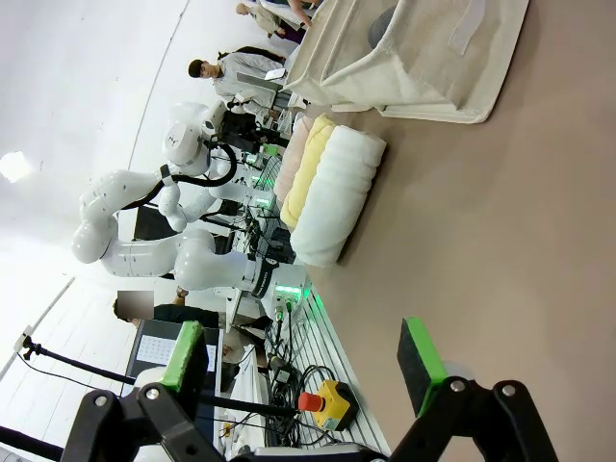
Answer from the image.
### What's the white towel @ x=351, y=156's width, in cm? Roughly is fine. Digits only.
8

